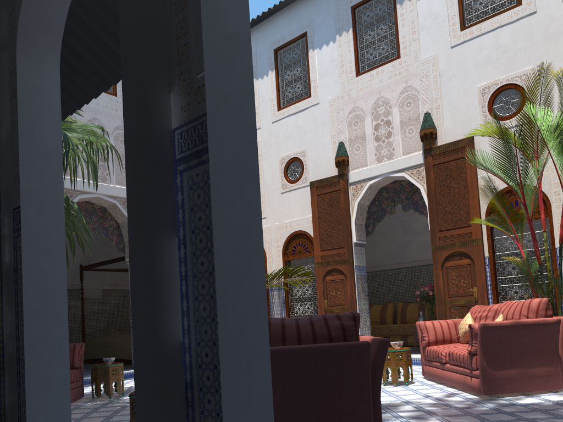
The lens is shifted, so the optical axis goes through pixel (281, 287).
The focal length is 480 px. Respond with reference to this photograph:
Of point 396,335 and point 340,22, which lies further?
point 396,335

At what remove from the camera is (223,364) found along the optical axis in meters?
0.96

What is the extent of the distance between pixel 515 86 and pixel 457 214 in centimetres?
142

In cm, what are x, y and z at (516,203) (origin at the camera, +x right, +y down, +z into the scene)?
(247, -88, 507)

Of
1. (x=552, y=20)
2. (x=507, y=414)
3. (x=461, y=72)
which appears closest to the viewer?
(x=507, y=414)

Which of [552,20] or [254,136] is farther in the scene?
[552,20]

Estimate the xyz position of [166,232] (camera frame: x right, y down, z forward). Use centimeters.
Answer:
(-30, -14, 127)

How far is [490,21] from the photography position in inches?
206

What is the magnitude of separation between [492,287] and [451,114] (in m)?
2.04

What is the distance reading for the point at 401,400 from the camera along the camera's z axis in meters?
3.59

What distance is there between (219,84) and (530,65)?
16.8 ft

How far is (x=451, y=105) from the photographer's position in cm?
551

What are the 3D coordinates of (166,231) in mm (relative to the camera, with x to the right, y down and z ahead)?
(-303, -147, 1267)

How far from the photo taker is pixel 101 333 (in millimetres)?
8949

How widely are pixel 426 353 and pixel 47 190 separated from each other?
12.0 feet

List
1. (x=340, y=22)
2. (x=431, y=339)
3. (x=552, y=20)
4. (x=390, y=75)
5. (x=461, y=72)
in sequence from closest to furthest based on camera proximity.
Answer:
1. (x=431, y=339)
2. (x=552, y=20)
3. (x=461, y=72)
4. (x=390, y=75)
5. (x=340, y=22)

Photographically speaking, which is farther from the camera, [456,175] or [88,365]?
[88,365]

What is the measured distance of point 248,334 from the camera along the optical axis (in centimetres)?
102

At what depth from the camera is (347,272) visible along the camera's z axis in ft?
20.7

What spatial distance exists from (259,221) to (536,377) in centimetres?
316

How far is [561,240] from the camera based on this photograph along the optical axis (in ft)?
13.3

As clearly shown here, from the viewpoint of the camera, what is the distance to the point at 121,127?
6.48m

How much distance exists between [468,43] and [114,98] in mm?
4459
